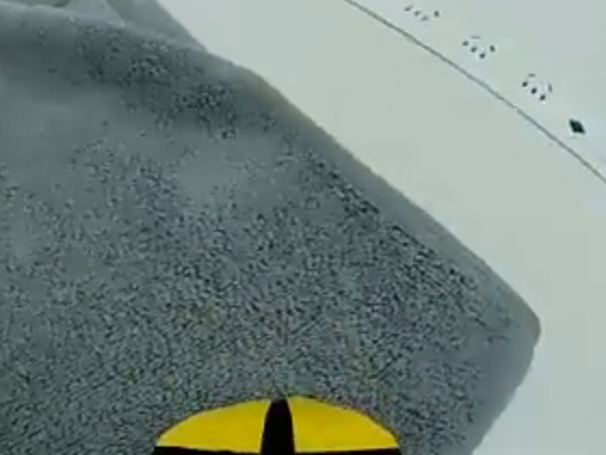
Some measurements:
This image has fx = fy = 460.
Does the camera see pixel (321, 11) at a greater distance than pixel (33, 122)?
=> yes
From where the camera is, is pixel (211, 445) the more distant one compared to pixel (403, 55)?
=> no
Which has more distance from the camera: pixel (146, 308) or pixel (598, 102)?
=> pixel (598, 102)
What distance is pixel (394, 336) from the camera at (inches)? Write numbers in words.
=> five inches
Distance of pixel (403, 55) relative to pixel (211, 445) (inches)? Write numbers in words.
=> eight inches
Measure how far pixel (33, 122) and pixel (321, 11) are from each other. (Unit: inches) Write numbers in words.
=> six inches
